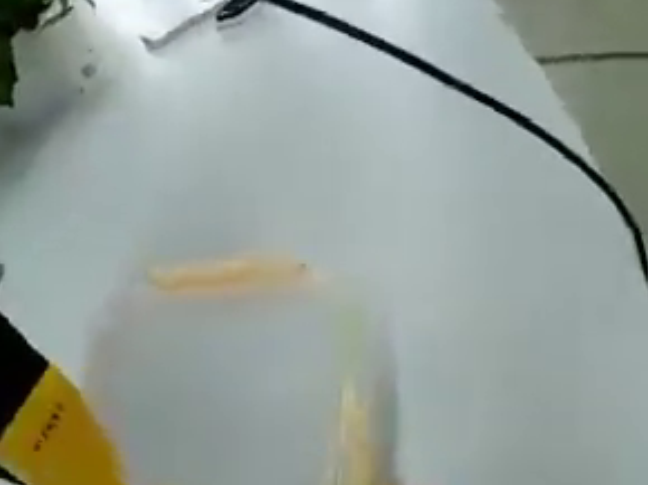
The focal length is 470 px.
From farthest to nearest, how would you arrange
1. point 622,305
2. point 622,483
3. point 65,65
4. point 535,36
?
point 535,36 → point 65,65 → point 622,305 → point 622,483

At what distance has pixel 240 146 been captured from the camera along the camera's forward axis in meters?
0.36

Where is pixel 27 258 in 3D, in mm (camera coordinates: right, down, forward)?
(-256, 9, 353)

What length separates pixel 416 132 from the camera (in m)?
0.31

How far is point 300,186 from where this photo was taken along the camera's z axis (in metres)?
0.31

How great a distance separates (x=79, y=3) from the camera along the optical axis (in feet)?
1.65

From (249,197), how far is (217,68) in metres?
0.23

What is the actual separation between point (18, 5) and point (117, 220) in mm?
330

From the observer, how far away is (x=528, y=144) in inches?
10.95

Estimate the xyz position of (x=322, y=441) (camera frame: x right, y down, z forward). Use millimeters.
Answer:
(0, 87, 196)

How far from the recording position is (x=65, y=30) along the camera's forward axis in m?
0.48

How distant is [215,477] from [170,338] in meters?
0.09

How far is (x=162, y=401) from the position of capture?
0.23 metres

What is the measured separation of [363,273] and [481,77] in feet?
0.64

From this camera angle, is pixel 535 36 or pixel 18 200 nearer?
pixel 18 200

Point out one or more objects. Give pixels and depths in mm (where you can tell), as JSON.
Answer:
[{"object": "clear plastic container", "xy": [231, 398]}, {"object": "black cable", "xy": [432, 70]}, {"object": "white table", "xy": [477, 242], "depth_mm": 243}]

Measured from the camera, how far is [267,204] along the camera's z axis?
30.4 centimetres

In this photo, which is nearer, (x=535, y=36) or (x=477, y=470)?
(x=477, y=470)
